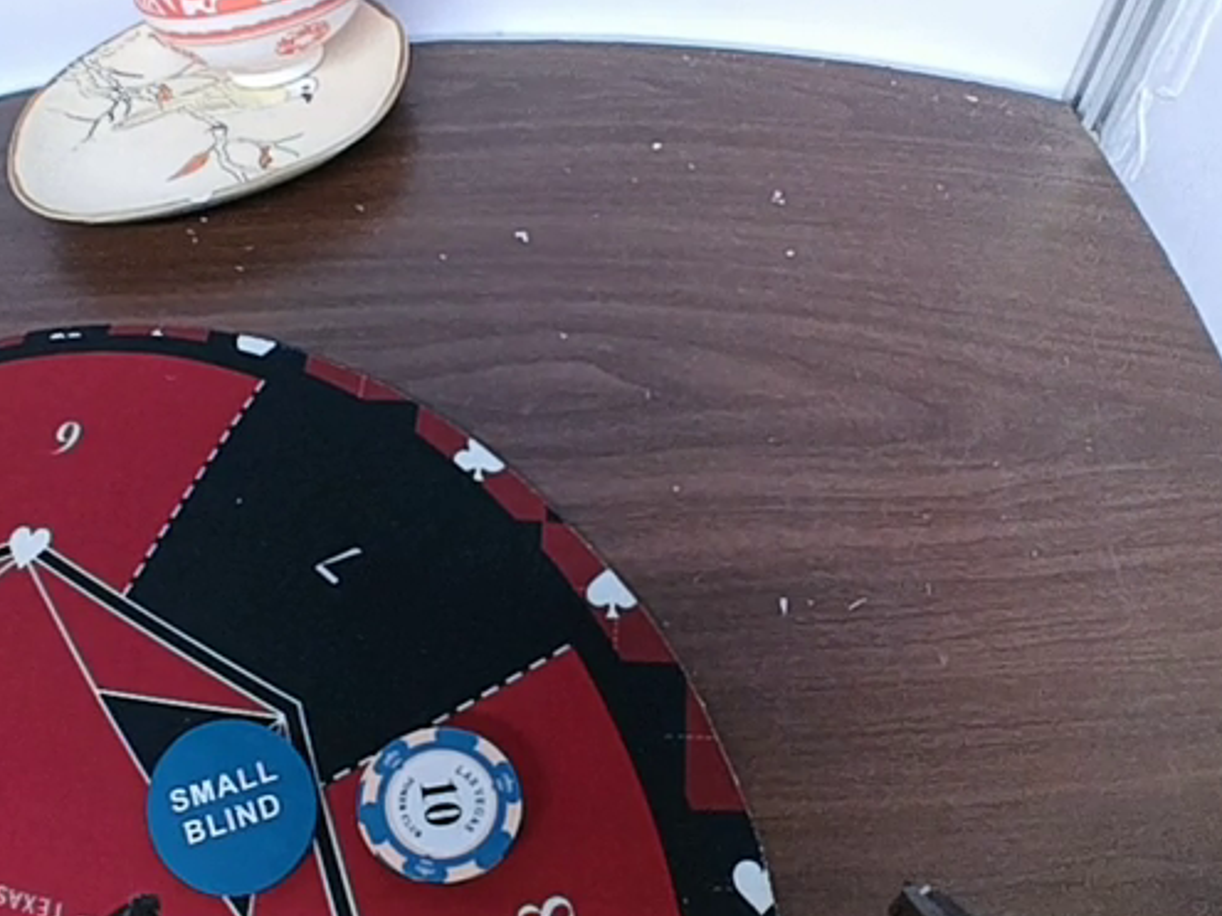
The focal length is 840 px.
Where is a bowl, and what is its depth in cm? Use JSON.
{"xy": [270, 30], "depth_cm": 30.6}
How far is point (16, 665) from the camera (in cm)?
22.6
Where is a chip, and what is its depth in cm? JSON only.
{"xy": [440, 791], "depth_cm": 20.0}
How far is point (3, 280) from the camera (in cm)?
31.4
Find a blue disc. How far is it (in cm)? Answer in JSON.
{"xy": [230, 801], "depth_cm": 20.5}
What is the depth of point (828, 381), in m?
0.28
